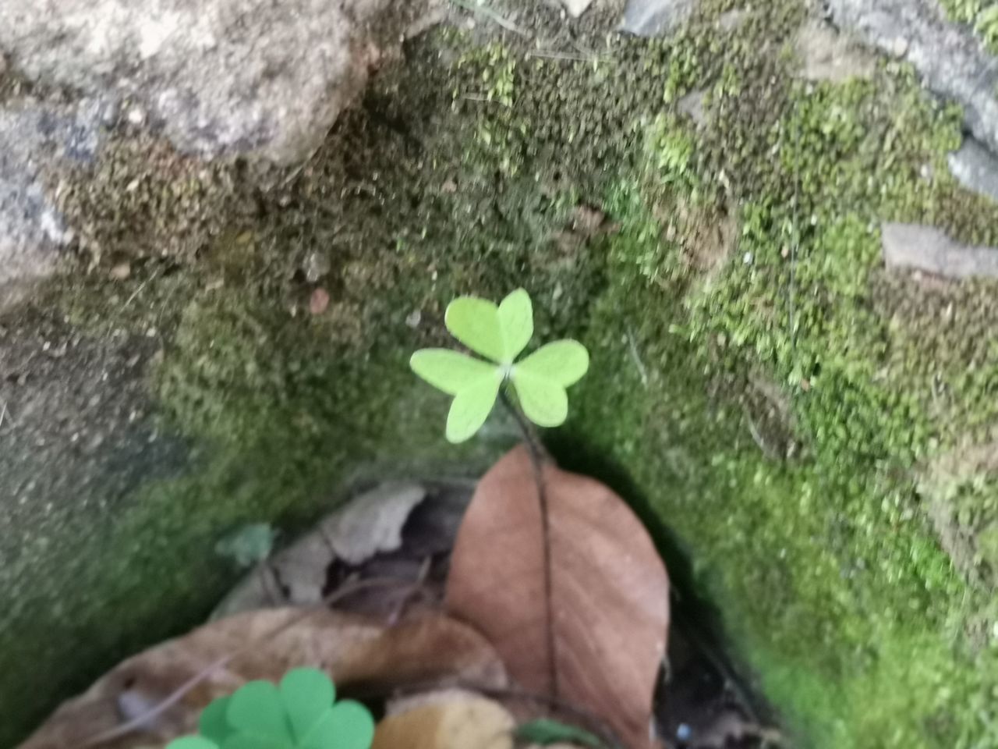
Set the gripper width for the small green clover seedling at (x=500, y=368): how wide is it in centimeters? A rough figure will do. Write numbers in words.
two centimetres
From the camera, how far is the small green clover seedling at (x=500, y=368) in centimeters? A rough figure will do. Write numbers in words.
sixteen centimetres
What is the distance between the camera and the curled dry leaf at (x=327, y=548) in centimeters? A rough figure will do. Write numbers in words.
twenty-one centimetres
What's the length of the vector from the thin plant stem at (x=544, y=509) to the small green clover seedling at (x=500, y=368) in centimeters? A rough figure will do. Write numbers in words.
four centimetres
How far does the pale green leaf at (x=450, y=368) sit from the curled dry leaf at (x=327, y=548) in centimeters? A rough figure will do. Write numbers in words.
six centimetres
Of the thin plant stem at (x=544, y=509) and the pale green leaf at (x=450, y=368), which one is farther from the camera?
the thin plant stem
